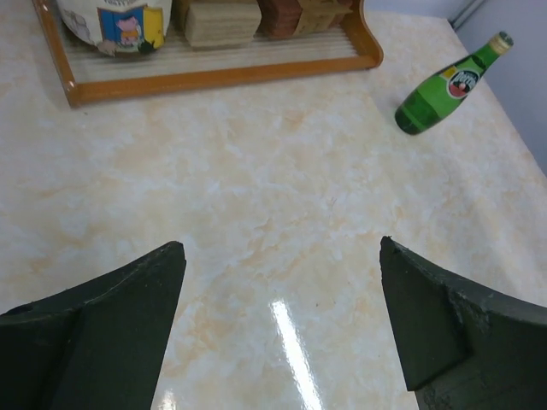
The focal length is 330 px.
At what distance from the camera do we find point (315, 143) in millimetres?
490

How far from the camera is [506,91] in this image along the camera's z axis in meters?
0.78

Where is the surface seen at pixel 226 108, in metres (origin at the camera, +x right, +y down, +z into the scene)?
(-0.070, -0.134, 0.457)

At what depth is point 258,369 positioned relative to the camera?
341mm

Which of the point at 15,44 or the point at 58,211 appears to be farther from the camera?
the point at 15,44

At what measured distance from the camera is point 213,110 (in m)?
0.45

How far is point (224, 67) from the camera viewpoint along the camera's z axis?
47.5 cm

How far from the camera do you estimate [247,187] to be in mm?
420

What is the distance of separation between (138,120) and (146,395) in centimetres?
35.8

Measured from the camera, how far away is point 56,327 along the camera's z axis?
0.220ft

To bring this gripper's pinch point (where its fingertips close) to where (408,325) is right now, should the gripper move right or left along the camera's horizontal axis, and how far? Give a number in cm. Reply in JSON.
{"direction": "right", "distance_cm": 4.3}

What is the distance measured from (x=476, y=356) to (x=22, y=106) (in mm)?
452

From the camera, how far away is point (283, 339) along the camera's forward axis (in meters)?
0.36

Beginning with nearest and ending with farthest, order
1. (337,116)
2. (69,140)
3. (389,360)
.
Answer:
1. (69,140)
2. (389,360)
3. (337,116)

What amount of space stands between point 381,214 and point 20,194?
0.43m

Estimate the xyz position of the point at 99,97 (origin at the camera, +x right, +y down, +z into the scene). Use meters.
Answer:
(-0.201, -0.121, 0.372)

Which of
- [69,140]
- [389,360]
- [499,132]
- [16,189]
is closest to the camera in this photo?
[16,189]

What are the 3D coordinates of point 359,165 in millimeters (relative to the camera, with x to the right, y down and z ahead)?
(123, -61, 506)

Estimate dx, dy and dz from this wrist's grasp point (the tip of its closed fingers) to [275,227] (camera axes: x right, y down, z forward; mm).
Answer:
(-4, 8, 263)

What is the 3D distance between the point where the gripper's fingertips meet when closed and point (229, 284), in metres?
0.23

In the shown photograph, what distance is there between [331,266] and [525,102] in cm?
67.4

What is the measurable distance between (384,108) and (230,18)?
297 millimetres

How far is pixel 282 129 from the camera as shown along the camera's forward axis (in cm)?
47.7

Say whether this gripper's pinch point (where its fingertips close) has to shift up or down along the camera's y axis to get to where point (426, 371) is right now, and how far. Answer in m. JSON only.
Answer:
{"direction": "down", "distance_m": 0.030}

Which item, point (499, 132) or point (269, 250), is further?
point (499, 132)

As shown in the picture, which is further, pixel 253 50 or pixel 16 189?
pixel 253 50

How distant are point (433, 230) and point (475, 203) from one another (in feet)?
0.41
